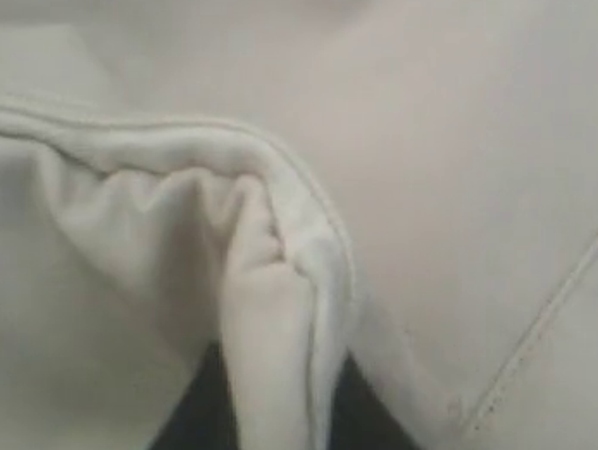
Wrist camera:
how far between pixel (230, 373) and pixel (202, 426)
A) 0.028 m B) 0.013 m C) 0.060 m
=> B
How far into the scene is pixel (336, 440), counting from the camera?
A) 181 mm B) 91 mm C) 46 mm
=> B
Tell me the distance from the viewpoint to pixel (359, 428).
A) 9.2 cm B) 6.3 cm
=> A
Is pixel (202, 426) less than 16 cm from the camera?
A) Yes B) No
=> A
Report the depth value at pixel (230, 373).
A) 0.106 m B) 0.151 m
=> A
